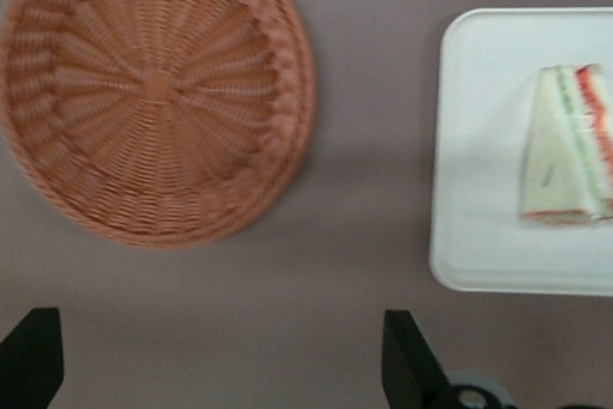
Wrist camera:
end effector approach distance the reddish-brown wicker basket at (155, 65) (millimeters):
368
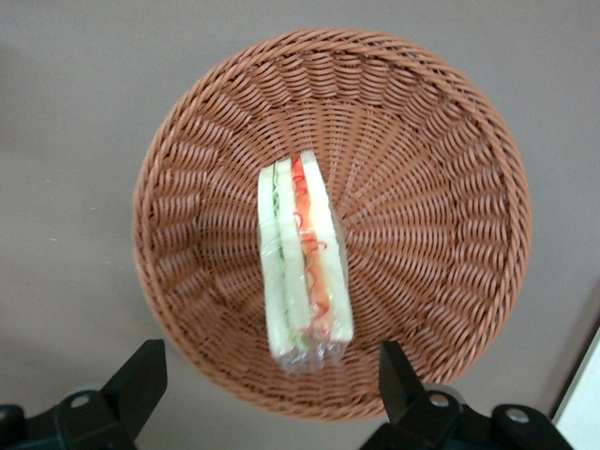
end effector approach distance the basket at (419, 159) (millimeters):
150
